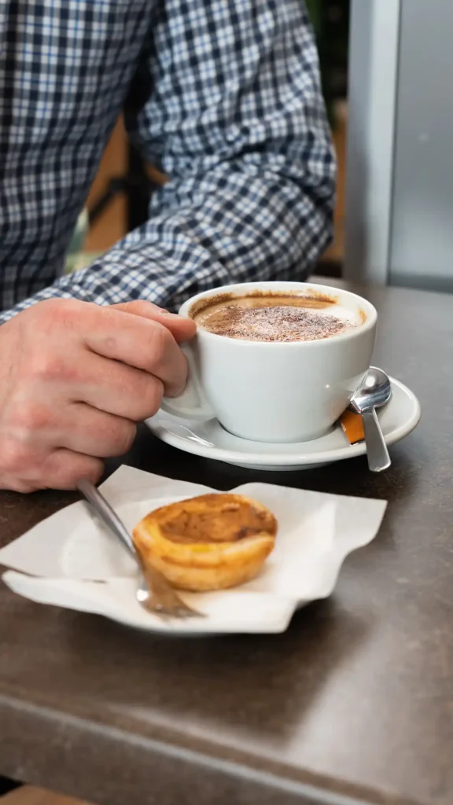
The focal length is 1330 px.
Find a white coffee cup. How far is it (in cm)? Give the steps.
Pixel: (275, 373)
Opposite edges: (163, 401), (371, 349)
Apparent size = sqrt((371 - 163)^2 + (401 - 349)^2) = 214 px
Real size ≈ 12.2 cm
Distance = focal length * real size / apparent size = 1330 * 12.2 / 214 = 75.8 cm
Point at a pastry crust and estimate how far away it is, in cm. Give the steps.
Pixel: (207, 540)
Opposite edges: (136, 546), (275, 535)
Apparent size = sqrt((275 - 136)^2 + (546 - 535)^2) = 139 px
Real size ≈ 6.7 cm
Distance = focal length * real size / apparent size = 1330 * 6.7 / 139 = 64.1 cm
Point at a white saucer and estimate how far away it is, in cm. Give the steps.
Pixel: (284, 453)
Opposite edges: (163, 440), (417, 424)
Apparent size = sqrt((417 - 163)^2 + (440 - 424)^2) = 255 px
Real size ≈ 14.8 cm
Distance = focal length * real size / apparent size = 1330 * 14.8 / 255 = 77.2 cm
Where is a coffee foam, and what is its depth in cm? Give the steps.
Pixel: (277, 317)
Opposite edges: (193, 315), (362, 319)
Apparent size = sqrt((362 - 193)^2 + (319 - 315)^2) = 169 px
Real size ≈ 10.4 cm
Distance = focal length * real size / apparent size = 1330 * 10.4 / 169 = 81.8 cm
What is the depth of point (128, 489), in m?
0.722
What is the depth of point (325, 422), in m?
0.784
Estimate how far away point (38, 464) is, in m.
0.743
